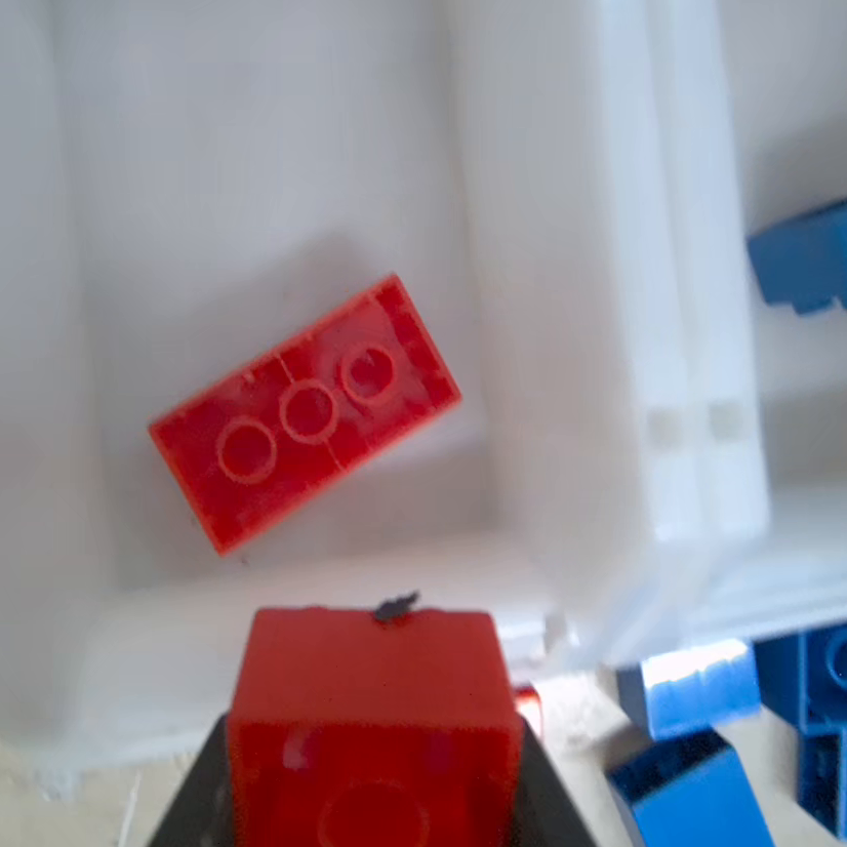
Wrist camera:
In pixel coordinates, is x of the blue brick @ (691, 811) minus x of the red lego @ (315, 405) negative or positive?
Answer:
positive
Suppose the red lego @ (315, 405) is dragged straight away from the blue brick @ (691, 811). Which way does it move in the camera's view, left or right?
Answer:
left
